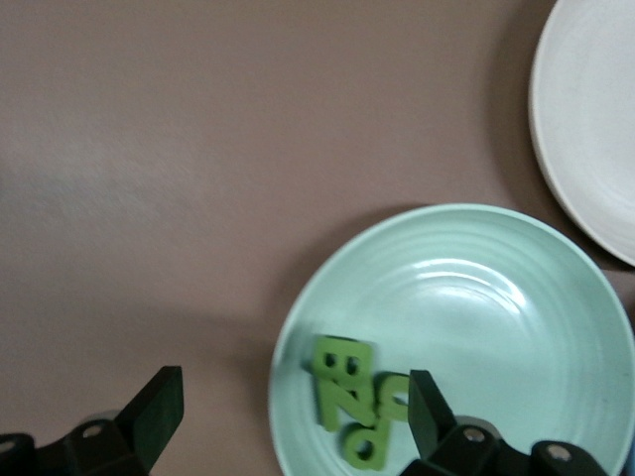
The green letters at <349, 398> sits 20.8 cm from the camera.
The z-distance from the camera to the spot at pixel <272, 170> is 21.3 cm.
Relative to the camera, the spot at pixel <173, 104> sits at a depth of 20.8 cm.
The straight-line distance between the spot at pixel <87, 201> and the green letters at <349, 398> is 17.6 cm.
